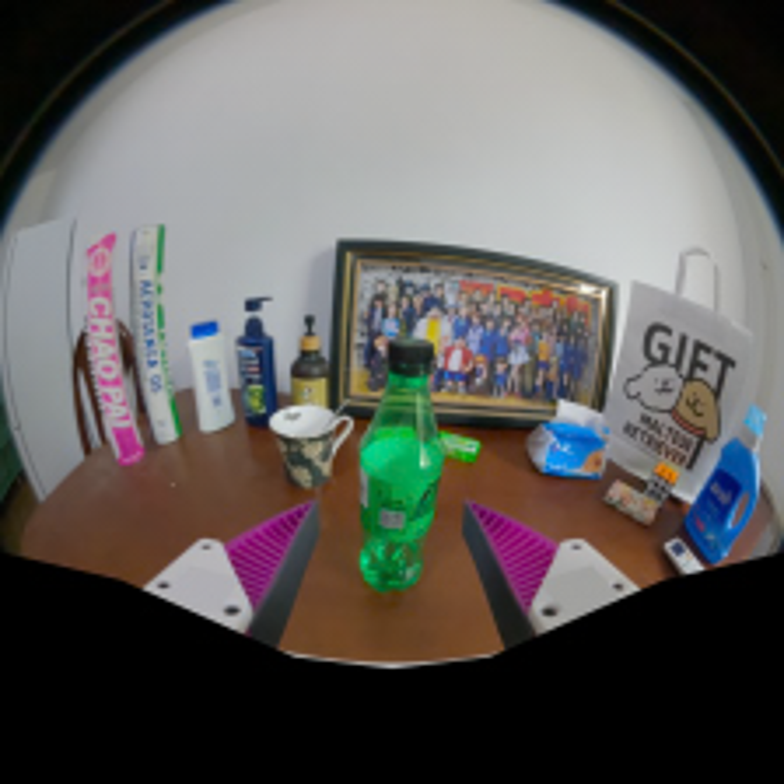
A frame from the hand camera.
Is the pump dispenser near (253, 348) lost if only the left half of the frame is kept?
Answer:
No.
Switching this landscape shot to portrait by rotating it 90 degrees to the right, is the pump dispenser below or above the green bottle near (400, 453)?
Answer:
Above.
To bring the camera into contact with one of the green bottle near (400, 453) or the pump dispenser, which needs more travel?
Answer:
The pump dispenser.
